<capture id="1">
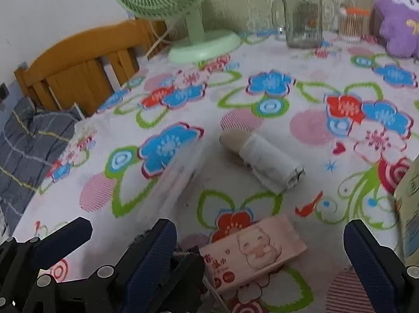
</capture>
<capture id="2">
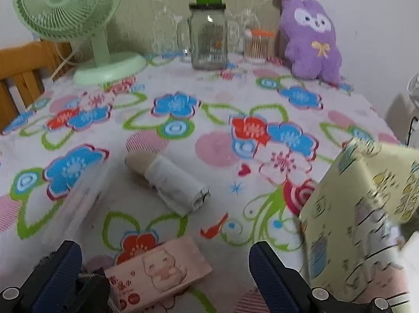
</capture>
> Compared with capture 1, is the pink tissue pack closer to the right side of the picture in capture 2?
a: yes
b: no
b
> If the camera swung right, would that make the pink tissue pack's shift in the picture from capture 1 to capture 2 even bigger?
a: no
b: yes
b
